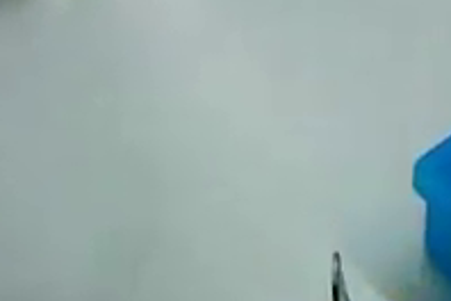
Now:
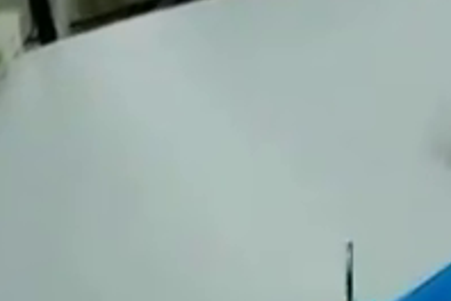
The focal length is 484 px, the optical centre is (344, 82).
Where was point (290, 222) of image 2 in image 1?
[360, 62]
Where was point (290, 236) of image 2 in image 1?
[362, 75]
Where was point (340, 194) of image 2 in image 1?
[411, 36]
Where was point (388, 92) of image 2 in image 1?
out of view
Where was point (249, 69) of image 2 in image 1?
out of view
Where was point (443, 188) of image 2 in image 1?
out of view
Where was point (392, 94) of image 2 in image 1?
out of view
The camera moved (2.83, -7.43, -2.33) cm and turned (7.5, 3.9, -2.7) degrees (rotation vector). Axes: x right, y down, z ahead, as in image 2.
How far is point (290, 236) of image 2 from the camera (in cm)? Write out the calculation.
In image 1: (362, 75)
Lens distortion: too large to triangulate
Depth by eye ~ 33.6 cm
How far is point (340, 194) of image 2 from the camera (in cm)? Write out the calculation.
In image 1: (411, 36)
Lens distortion: small
Without the rotation = (411, 36) rotated by (-7.5, -3.9, 2.7) degrees = (378, 102)
Parallax in y = 102 - 194 = -92 px
Pixels from centre = 102 - 82 = 20 px
Depth = (focal length * move down - pixels from centre * move ahead) / parallax = (484 * (-7.43) - 20 * (-2.33)) / (-92) = (-3596.12 - (-46.6)) / (-92) = -3549.52 / (-92) = 38.6 cm
